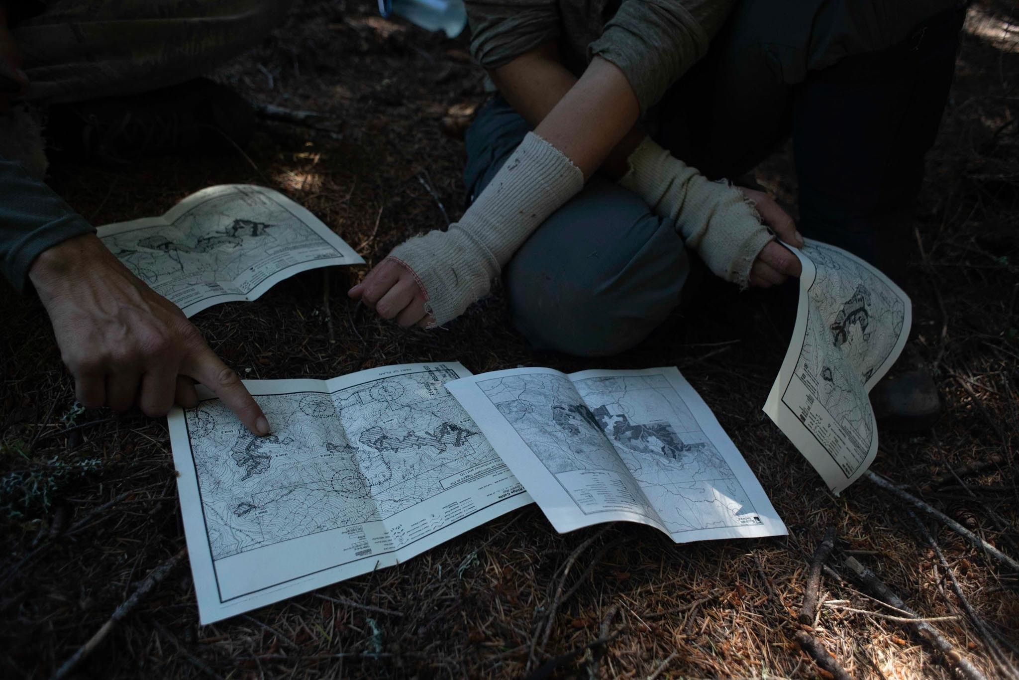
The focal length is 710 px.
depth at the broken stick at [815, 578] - 649mm
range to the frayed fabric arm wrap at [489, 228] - 776mm
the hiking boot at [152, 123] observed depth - 936mm
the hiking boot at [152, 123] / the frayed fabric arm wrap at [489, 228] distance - 502mm
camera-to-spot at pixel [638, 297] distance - 764mm
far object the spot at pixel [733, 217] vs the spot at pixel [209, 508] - The spot at pixel [733, 217]
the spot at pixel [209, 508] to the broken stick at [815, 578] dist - 538mm
